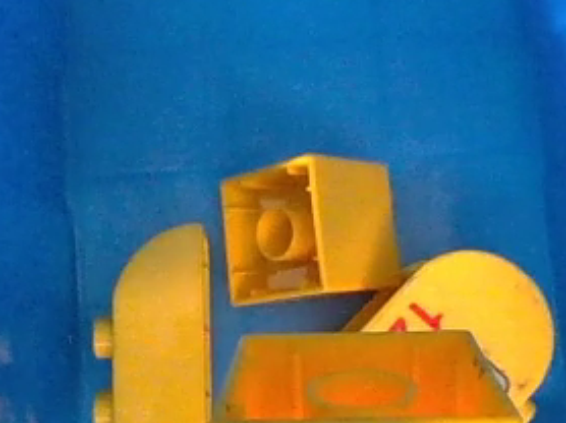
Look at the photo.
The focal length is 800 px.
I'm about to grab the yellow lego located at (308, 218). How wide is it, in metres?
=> Close to 0.041 metres.
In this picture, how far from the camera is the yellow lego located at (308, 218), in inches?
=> About 7.4 inches from the camera.
